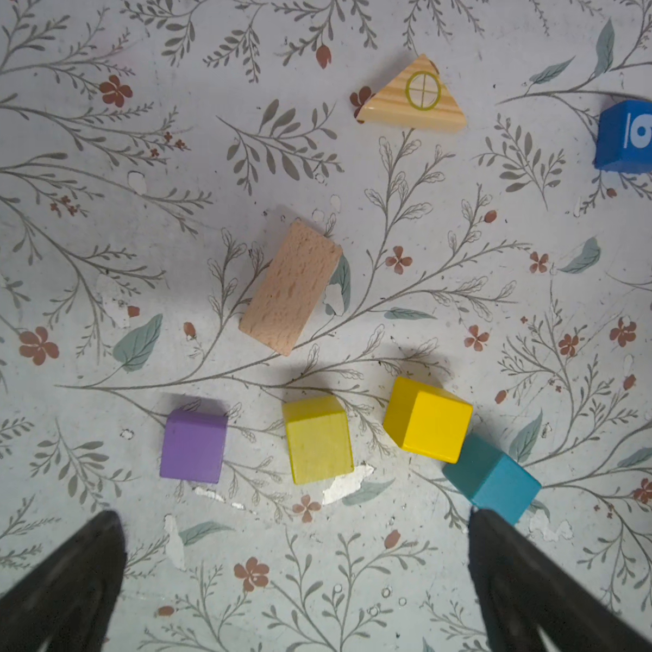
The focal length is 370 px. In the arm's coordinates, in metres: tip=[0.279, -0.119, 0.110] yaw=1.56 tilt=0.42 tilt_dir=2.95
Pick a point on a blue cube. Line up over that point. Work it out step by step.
Blue cube: pixel (633, 123)
Where the gripper would land: (284, 426)
Offset right in the picture ≈ 0.188 m
Offset up in the picture ≈ 0.145 m
Picture right, in the arm's axes = (cos(yaw), sin(yaw)) = (cos(1.56), sin(1.56)) = (0.011, 1.000)
Picture up, in the arm's axes = (-sin(yaw), cos(yaw)) = (-1.000, 0.011)
Move = offset right * picture right + offset up * picture up = 0.188 * (0.011, 1.000) + 0.145 * (-1.000, 0.011) = (-0.143, 0.190) m
Target = tip + move = (0.279, -0.119) + (-0.143, 0.190) = (0.136, 0.071) m
Distance to move = sqrt((-0.143)^2 + 0.190^2) = 0.238 m
Already lined up (within 0.02 m)? 0.238 >= 0.02, so no
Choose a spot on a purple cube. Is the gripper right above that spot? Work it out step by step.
Purple cube: pixel (195, 433)
Where the gripper would land: (284, 426)
Offset right in the picture ≈ -0.044 m
Offset up in the picture ≈ -0.005 m
Picture right, in the arm's axes = (cos(yaw), sin(yaw)) = (cos(1.56), sin(1.56)) = (0.011, 1.000)
Picture up, in the arm's axes = (-sin(yaw), cos(yaw)) = (-1.000, 0.011)
Move = offset right * picture right + offset up * picture up = -0.044 * (0.011, 1.000) + (-0.005) * (-1.000, 0.011) = (0.005, -0.044) m
Target = tip + move = (0.279, -0.119) + (0.005, -0.044) = (0.284, -0.163) m
Distance to move = sqrt(0.005^2 + (-0.044)^2) = 0.044 m
Lined up (within 0.02 m)? 0.044 >= 0.02, so no
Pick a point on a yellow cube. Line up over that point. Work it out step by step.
Yellow cube: pixel (426, 415)
Where the gripper would land: (284, 426)
Offset right in the picture ≈ 0.070 m
Offset up in the picture ≈ 0.004 m
Picture right, in the arm's axes = (cos(yaw), sin(yaw)) = (cos(1.56), sin(1.56)) = (0.011, 1.000)
Picture up, in the arm's axes = (-sin(yaw), cos(yaw)) = (-1.000, 0.011)
Move = offset right * picture right + offset up * picture up = 0.070 * (0.011, 1.000) + 0.004 * (-1.000, 0.011) = (-0.003, 0.070) m
Target = tip + move = (0.279, -0.119) + (-0.003, 0.070) = (0.276, -0.049) m
Distance to move = sqrt((-0.003)^2 + 0.070^2) = 0.070 m
Already lined up (within 0.02 m)? 0.070 >= 0.02, so no
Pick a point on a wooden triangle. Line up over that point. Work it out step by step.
Wooden triangle: pixel (415, 102)
Where the gripper would land: (284, 426)
Offset right in the picture ≈ 0.067 m
Offset up in the picture ≈ 0.150 m
Picture right, in the arm's axes = (cos(yaw), sin(yaw)) = (cos(1.56), sin(1.56)) = (0.011, 1.000)
Picture up, in the arm's axes = (-sin(yaw), cos(yaw)) = (-1.000, 0.011)
Move = offset right * picture right + offset up * picture up = 0.067 * (0.011, 1.000) + 0.150 * (-1.000, 0.011) = (-0.149, 0.069) m
Target = tip + move = (0.279, -0.119) + (-0.149, 0.069) = (0.130, -0.050) m
Distance to move = sqrt((-0.149)^2 + 0.069^2) = 0.164 m
Already lined up (within 0.02 m)? 0.164 >= 0.02, so no
